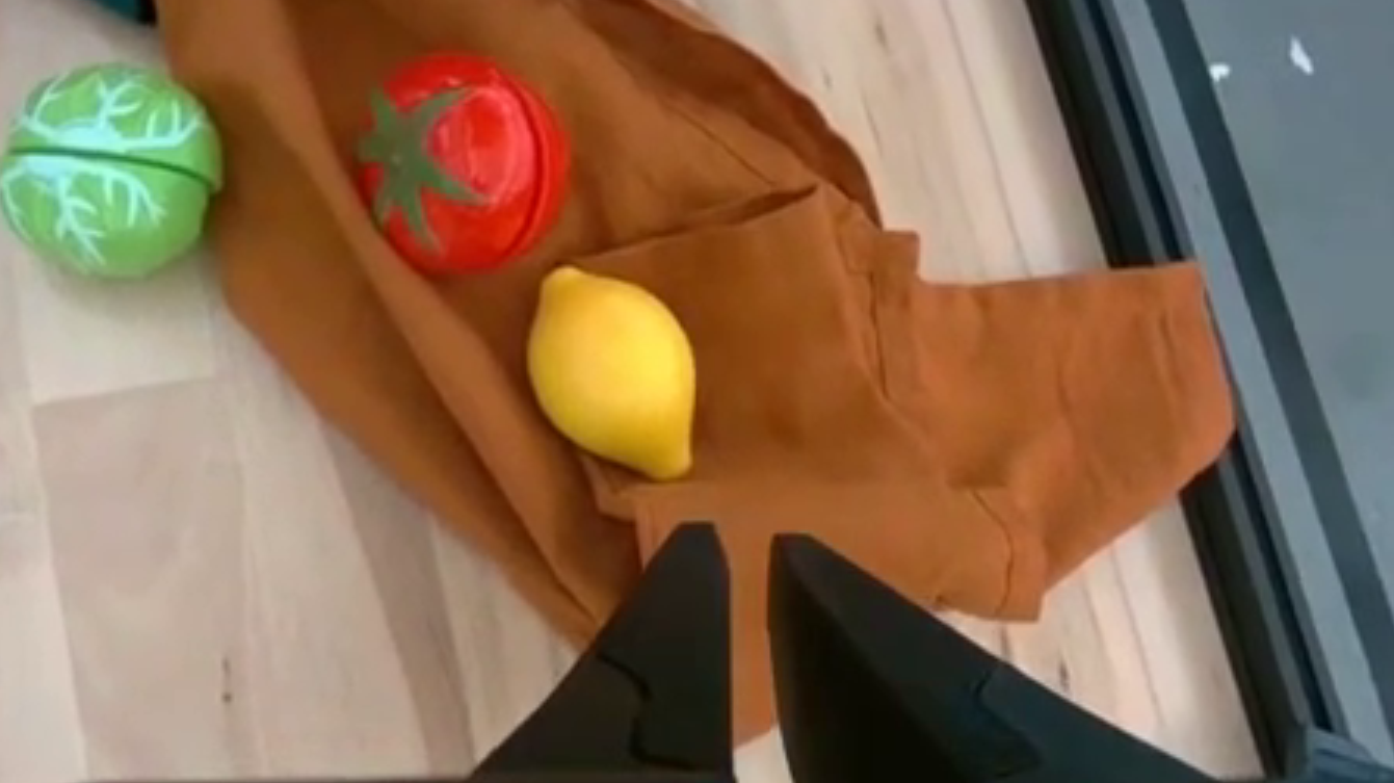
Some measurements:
Jaw opening for the tomato located at <466, 160> in cm? Return JSON.
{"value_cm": 5.1}
Is the lemon located at <612, 369>'s width bigger than 9 centimeters? Return JSON.
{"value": false}
Which of the orange cloth located at <899, 425> or the green cabbage located at <107, 170> is the shorter distance from the camera? Return JSON.
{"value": "green cabbage"}
